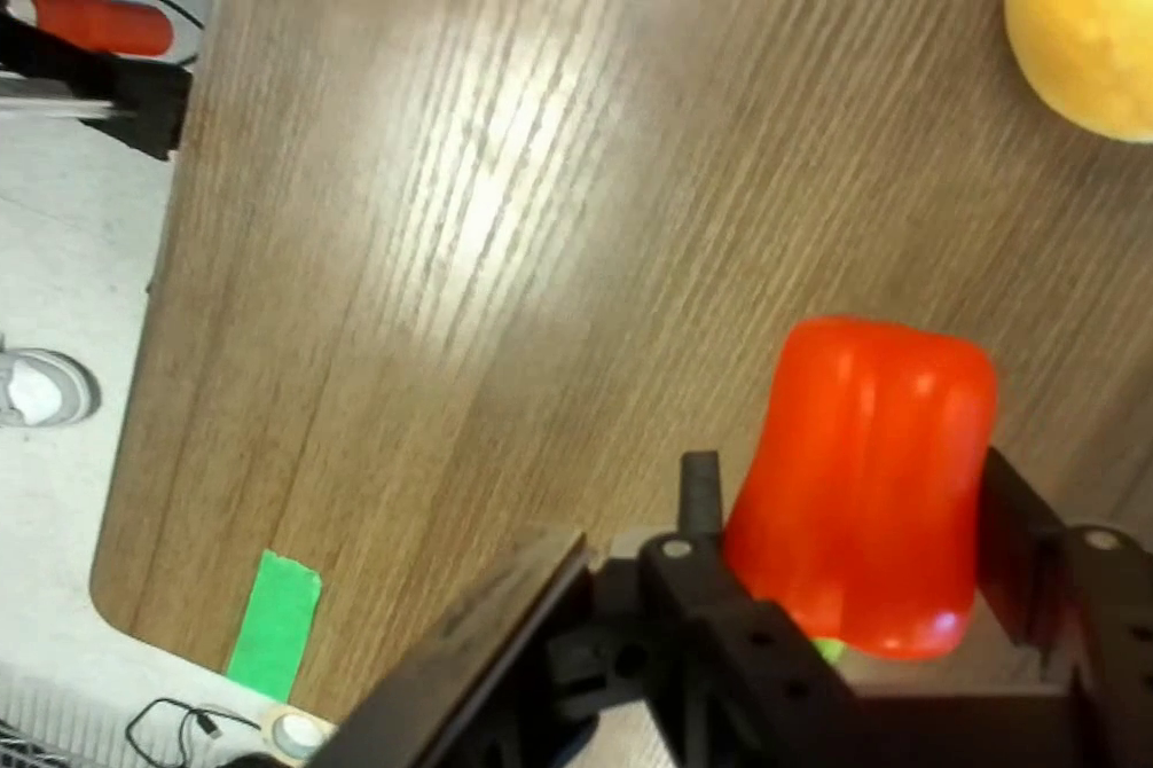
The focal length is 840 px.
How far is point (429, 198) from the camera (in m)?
0.245
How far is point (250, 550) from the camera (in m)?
0.289
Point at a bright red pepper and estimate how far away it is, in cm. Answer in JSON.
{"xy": [853, 523], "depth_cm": 14.7}
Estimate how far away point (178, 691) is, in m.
1.070
